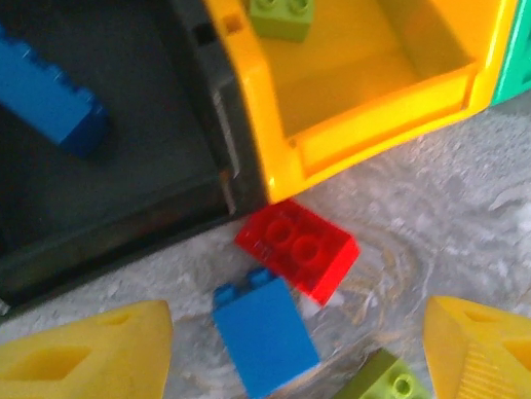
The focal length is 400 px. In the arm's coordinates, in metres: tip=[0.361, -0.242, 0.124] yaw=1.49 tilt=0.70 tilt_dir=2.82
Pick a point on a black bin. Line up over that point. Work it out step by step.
Black bin: pixel (141, 138)
Where the gripper would land: (259, 296)
Offset right in the picture ~ -0.056 m
Offset up in the picture ~ 0.072 m
Picture right, in the arm's axes = (cos(yaw), sin(yaw)) = (cos(1.49), sin(1.49)) = (0.081, 0.997)
Picture up, in the arm's axes = (-sin(yaw), cos(yaw)) = (-0.997, 0.081)
Move = offset right * picture right + offset up * picture up = -0.056 * (0.081, 0.997) + 0.072 * (-0.997, 0.081) = (-0.076, -0.050) m
New position = tip + move = (0.361, -0.242) + (-0.076, -0.050) = (0.285, -0.292) m
Distance to move = sqrt((-0.076)**2 + (-0.050)**2) = 0.091 m
Lined up to begin with (within 0.02 m)? 0.091 >= 0.02, so no
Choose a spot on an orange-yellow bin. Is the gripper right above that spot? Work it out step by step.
Orange-yellow bin: pixel (387, 122)
Where the gripper would land: (259, 296)
Offset right in the picture ~ 0.054 m
Offset up in the picture ~ 0.074 m
Picture right, in the arm's axes = (cos(yaw), sin(yaw)) = (cos(1.49), sin(1.49)) = (0.081, 0.997)
Picture up, in the arm's axes = (-sin(yaw), cos(yaw)) = (-0.997, 0.081)
Move = offset right * picture right + offset up * picture up = 0.054 * (0.081, 0.997) + 0.074 * (-0.997, 0.081) = (-0.069, 0.060) m
New position = tip + move = (0.361, -0.242) + (-0.069, 0.060) = (0.292, -0.182) m
Distance to move = sqrt((-0.069)**2 + 0.060**2) = 0.091 m
Lined up (within 0.02 m)? 0.091 >= 0.02, so no
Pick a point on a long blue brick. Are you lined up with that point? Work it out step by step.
Long blue brick: pixel (28, 92)
Where the gripper would land: (259, 296)
Offset right in the picture ~ -0.095 m
Offset up in the picture ~ 0.079 m
Picture right, in the arm's axes = (cos(yaw), sin(yaw)) = (cos(1.49), sin(1.49)) = (0.081, 0.997)
Picture up, in the arm's axes = (-sin(yaw), cos(yaw)) = (-0.997, 0.081)
Move = offset right * picture right + offset up * picture up = -0.095 * (0.081, 0.997) + 0.079 * (-0.997, 0.081) = (-0.086, -0.088) m
New position = tip + move = (0.361, -0.242) + (-0.086, -0.088) = (0.275, -0.330) m
Distance to move = sqrt((-0.086)**2 + (-0.088)**2) = 0.123 m
Lined up (within 0.02 m)? 0.123 >= 0.02, so no
